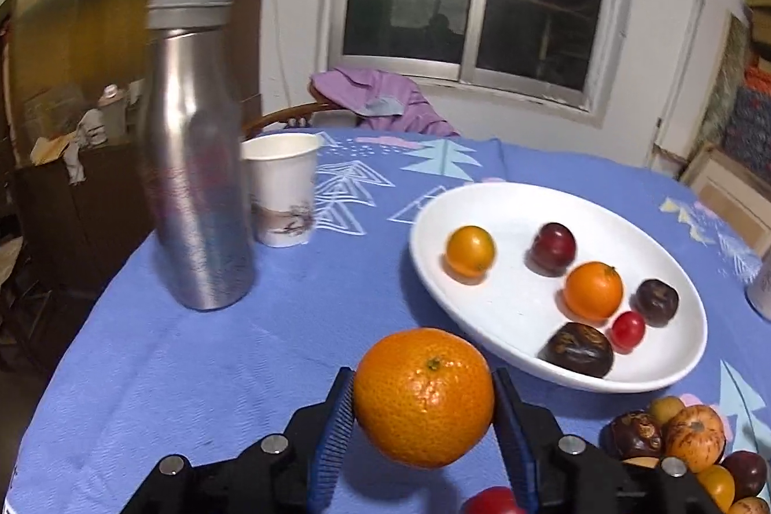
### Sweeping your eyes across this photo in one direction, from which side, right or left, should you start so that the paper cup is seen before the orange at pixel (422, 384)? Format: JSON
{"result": "left"}

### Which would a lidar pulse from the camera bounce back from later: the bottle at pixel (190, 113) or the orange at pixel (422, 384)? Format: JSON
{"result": "the bottle"}

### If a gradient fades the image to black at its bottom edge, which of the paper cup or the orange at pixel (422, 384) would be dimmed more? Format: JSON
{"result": "the orange"}

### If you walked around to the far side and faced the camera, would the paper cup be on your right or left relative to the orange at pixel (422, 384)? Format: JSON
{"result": "right"}

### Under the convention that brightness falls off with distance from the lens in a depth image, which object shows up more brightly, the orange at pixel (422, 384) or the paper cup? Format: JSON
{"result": "the orange"}

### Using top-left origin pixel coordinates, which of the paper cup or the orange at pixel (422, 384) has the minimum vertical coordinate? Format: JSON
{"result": "the paper cup"}

